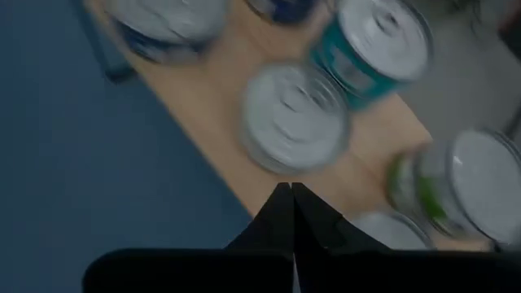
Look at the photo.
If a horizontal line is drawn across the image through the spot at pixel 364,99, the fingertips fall below it.
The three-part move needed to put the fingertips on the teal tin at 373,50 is 7.1 cm to the right, 5.5 cm up and 11.2 cm forward.
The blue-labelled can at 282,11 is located 18.1 cm from the end effector's fingertips.
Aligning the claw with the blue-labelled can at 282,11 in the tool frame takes 0.7 cm to the right and 8.6 cm up.
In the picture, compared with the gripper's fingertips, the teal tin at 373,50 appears higher.
